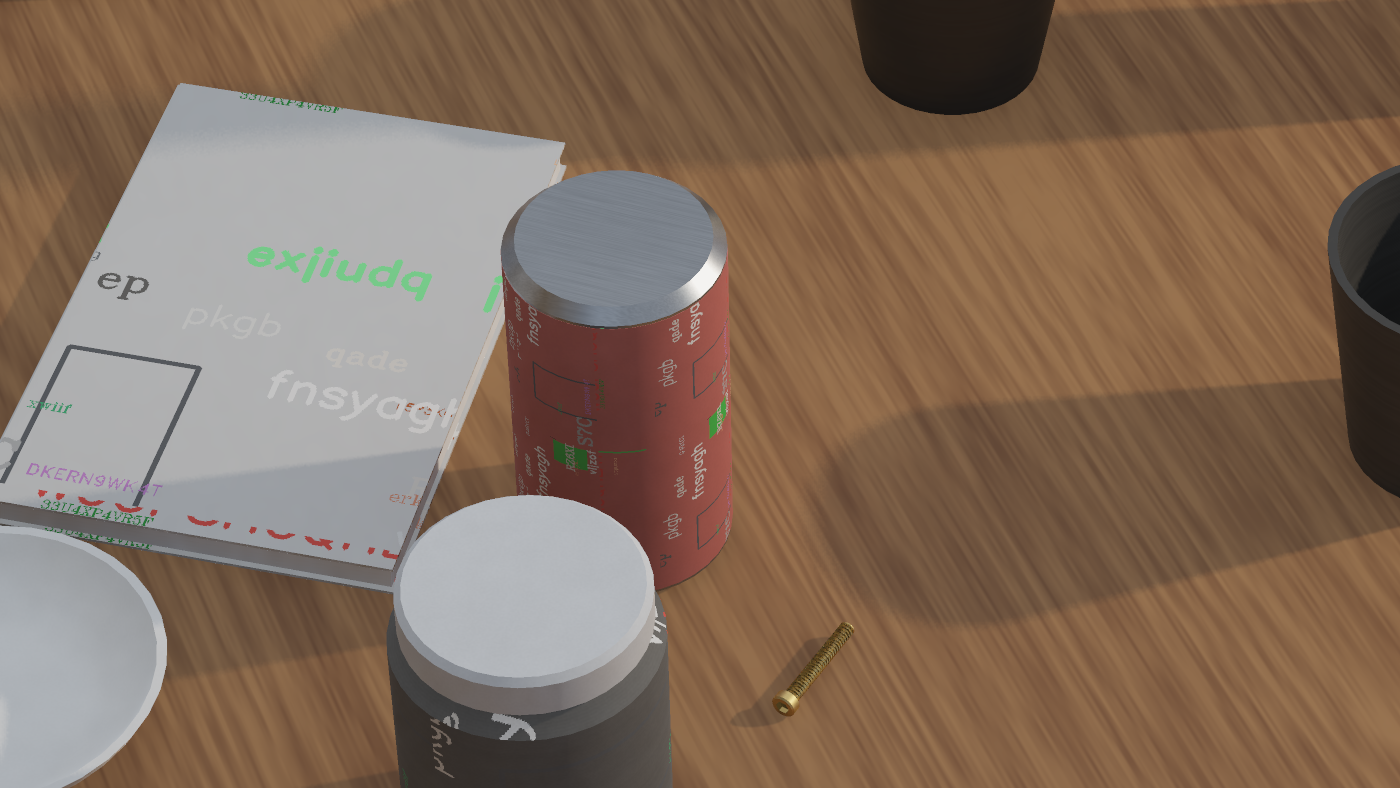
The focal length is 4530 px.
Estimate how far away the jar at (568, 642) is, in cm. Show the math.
Actual size ≈ 7.7 cm
Opposite edges: (387, 648), (667, 639)
Size in pixels = √((667 - 387)² + (648 - 639)²) = 280 px
Depth = focal length × actual size / size in pixels = 4530 × 7.7 / 280 = 124.6 cm
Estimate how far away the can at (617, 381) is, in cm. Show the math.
Actual size ≈ 6.5 cm
Opposite edges: (509, 384), (729, 378)
Size in pixels = √((729 - 509)² + (384 - 378)²) = 220 px
Depth = focal length × actual size / size in pixels = 4530 × 6.5 / 220 = 133.8 cm
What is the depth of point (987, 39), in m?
1.502
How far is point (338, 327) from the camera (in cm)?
144.8
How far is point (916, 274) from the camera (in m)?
1.477
